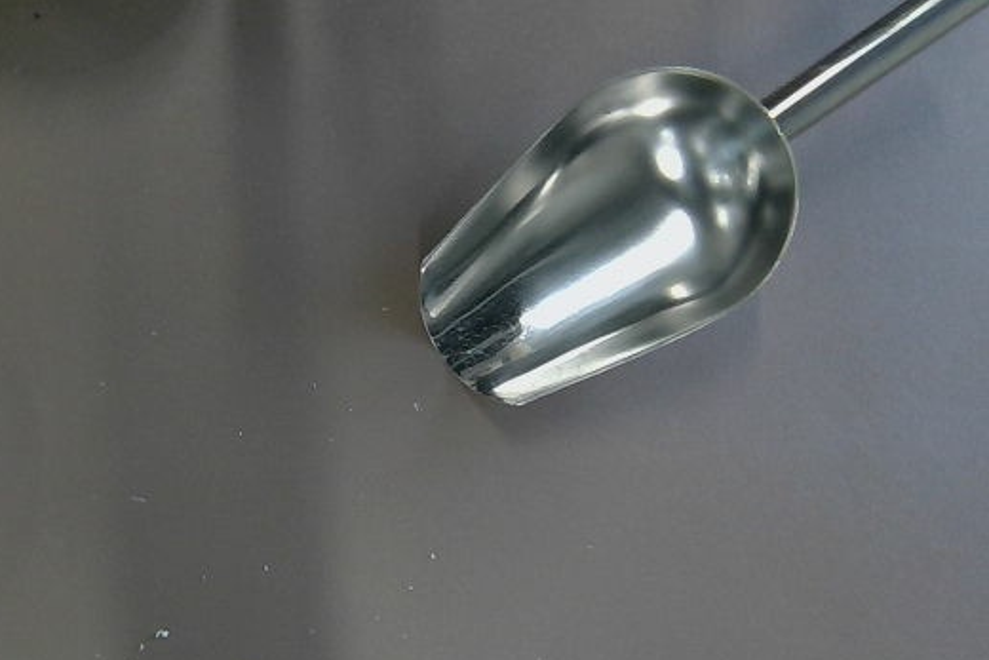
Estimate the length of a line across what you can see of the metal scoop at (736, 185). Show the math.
Real span ≈ 8.2 cm
Edges: (655, 71), (783, 250)
Span in the image = sqrt((783 - 655)^2 + (250 - 71)^2) = 220 px
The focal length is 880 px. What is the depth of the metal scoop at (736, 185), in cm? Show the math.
Distance = focal length * real span / span in the image = 880 * 8.2 / 220 = 32.8 cm
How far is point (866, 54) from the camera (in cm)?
31.5
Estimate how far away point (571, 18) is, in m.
0.370
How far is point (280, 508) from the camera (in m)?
0.372
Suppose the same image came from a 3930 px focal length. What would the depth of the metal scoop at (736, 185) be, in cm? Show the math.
Distance = focal length * real span / span in the image = 3930 * 8.2 / 220 = 146.5 cm
